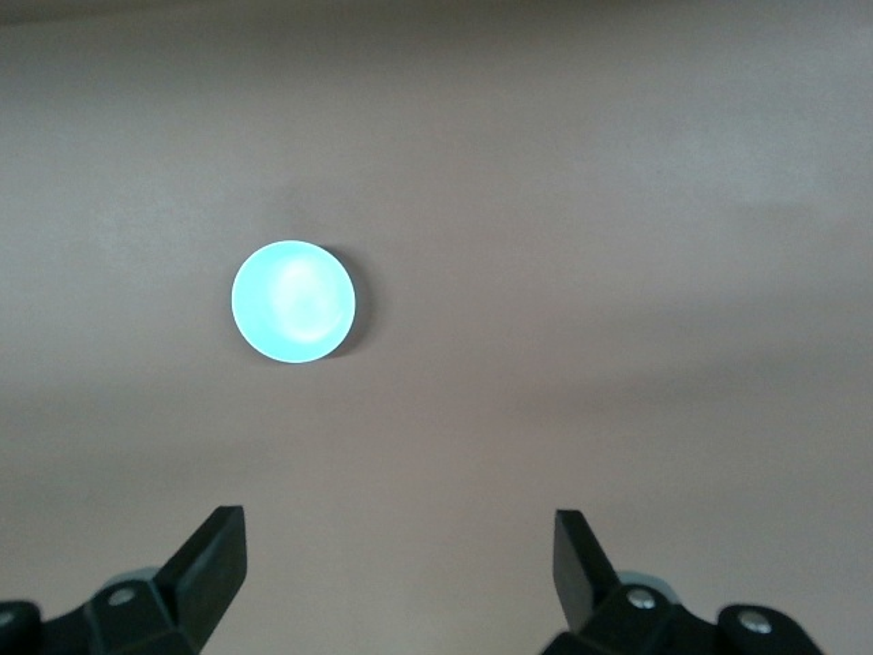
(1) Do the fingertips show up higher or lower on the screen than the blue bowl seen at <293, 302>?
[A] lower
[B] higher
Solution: [A]
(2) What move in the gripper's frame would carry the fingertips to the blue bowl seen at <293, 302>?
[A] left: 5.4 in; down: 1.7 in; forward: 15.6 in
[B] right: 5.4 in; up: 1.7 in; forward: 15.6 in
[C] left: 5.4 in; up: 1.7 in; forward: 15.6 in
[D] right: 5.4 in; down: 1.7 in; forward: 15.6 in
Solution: [C]
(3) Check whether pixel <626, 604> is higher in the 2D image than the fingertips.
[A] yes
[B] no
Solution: [B]
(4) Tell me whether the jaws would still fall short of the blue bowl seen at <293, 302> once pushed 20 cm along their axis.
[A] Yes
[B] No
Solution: [A]
